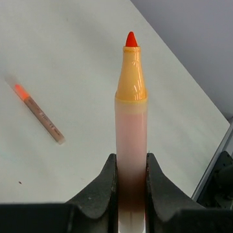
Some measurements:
1. Which of the two, the spot at pixel (x=26, y=231) or the orange pen located at (x=131, y=100), is further from the camera? Return JSON.
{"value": "orange pen located at (x=131, y=100)"}
2. Compute the norm of the vector from the spot at pixel (x=121, y=197) to the orange pen located at (x=131, y=100). In centimeters, please. Return JSON.
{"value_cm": 4.9}
3. The spot at pixel (x=9, y=82) is how far from the camera (centimeters)? Return JSON.
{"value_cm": 37.3}
4. Camera-to-spot at pixel (x=213, y=193) range (centimeters)? Return JSON.
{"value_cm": 48.7}
5. Camera distance of the spot at pixel (x=196, y=98) (centimeters)? Return JSON.
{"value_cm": 67.1}
6. Depth reading at the spot at pixel (x=57, y=107) (centimeters)? Return JSON.
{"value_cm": 39.6}
7. Can you estimate how far the spot at pixel (x=196, y=98) is from the spot at pixel (x=57, y=107) (centimeters)? Return JSON.
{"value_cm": 41.2}
